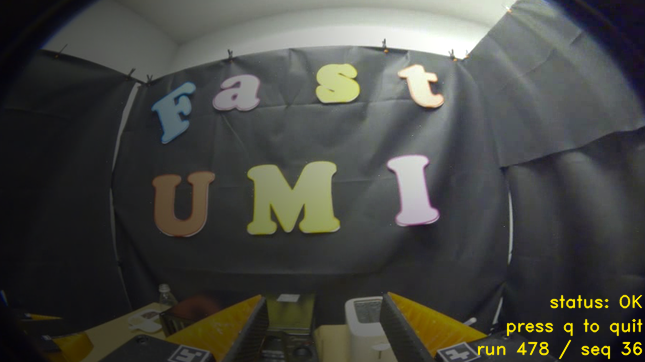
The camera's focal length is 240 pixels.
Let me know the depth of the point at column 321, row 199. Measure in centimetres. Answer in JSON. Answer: {"estimate_cm": 86}
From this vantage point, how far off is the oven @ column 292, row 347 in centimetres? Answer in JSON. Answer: {"estimate_cm": 34}
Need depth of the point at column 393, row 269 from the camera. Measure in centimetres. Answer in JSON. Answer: {"estimate_cm": 79}
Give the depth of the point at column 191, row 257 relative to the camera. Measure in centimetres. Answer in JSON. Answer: {"estimate_cm": 74}
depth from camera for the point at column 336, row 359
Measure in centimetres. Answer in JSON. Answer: {"estimate_cm": 45}
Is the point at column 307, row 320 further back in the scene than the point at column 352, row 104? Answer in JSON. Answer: {"estimate": false}
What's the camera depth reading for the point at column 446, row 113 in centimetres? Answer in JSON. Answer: {"estimate_cm": 90}
